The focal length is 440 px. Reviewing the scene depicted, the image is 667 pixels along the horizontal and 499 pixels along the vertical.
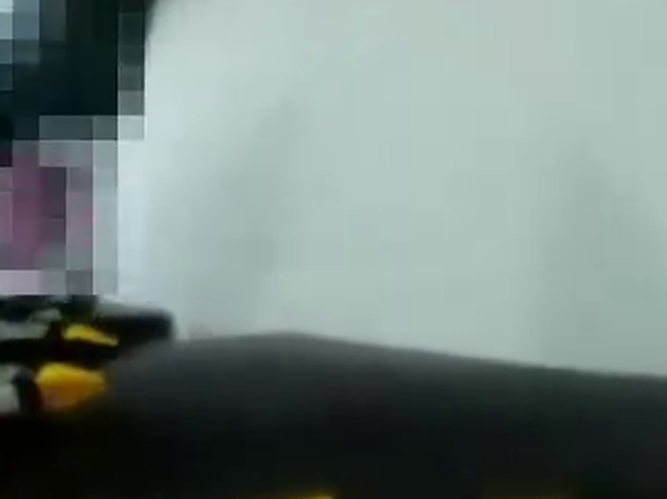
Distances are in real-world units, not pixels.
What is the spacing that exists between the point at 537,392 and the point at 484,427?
5.01 inches

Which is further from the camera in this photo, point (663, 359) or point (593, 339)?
point (593, 339)

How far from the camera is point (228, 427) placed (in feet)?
1.06

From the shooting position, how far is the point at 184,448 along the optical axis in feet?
0.85

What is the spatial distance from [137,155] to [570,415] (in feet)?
6.40

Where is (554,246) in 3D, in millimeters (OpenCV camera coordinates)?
(296, -10, 539)

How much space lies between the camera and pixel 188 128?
139.1 cm

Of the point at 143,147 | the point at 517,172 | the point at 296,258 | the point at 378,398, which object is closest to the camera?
the point at 378,398

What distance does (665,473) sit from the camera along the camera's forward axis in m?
0.17

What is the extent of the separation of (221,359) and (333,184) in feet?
1.37

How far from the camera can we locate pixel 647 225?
44.1 centimetres

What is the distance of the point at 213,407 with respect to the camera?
1.248ft

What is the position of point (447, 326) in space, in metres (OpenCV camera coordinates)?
(0.180, 0.123, 0.671)

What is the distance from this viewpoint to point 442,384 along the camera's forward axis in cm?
45.3

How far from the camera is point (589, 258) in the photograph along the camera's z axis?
1.644 feet

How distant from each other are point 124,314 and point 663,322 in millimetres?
1449

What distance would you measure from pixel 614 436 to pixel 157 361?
582 millimetres

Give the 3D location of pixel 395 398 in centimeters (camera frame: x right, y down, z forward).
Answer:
(5.8, 14.5, 40.3)

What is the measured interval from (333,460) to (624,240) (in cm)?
45.0

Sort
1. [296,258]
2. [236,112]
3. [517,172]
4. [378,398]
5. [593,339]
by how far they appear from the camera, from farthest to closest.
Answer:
[236,112] > [296,258] > [517,172] > [593,339] > [378,398]

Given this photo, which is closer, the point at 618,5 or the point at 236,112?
the point at 618,5

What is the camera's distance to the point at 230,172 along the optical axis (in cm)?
117.7

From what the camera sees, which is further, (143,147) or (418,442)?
(143,147)
